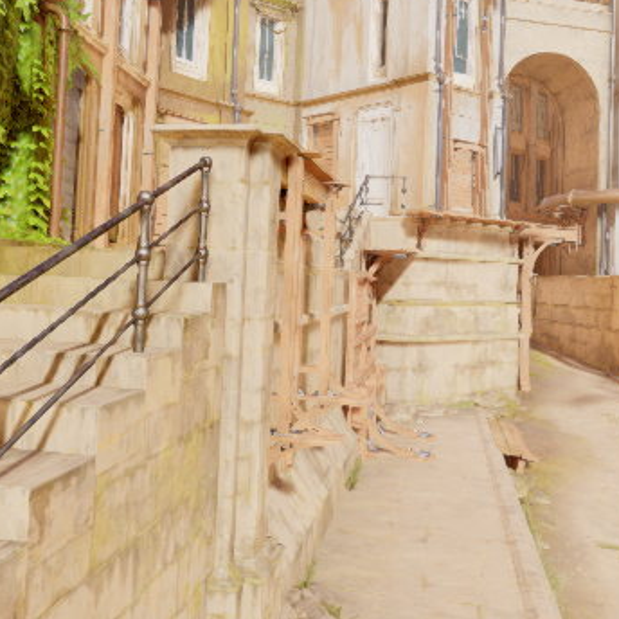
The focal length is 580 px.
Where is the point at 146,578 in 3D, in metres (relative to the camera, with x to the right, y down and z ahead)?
(-0.97, 1.61, 3.76)

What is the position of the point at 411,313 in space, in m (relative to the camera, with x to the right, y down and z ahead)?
(2.65, 0.07, 14.71)

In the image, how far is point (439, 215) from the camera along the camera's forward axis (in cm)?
1404

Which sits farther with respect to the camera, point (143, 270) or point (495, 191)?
point (495, 191)

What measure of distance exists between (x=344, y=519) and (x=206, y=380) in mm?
4808

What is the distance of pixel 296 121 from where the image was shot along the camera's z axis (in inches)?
813

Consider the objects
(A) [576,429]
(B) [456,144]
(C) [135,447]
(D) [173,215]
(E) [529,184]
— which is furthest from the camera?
(E) [529,184]

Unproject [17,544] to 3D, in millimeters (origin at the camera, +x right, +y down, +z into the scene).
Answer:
(-1217, 971, 2632)

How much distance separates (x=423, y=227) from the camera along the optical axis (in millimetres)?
14575

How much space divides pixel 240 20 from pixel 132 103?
4559 millimetres

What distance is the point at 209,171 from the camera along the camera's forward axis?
14.9 feet

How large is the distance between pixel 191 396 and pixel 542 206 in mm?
21426

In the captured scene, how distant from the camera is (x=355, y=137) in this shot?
19084 mm

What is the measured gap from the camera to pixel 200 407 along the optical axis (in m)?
4.39

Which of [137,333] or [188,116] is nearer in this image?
[137,333]

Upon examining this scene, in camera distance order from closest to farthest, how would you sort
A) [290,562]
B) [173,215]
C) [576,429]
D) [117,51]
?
[173,215]
[290,562]
[117,51]
[576,429]

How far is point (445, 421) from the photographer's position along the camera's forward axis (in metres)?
14.1

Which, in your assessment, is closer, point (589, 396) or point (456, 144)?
point (589, 396)

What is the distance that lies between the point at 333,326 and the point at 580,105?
56.4 feet

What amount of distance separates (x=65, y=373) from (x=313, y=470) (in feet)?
16.4

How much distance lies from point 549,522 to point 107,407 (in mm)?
9279

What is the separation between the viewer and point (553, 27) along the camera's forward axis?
1964 centimetres

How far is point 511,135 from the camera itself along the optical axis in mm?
29511
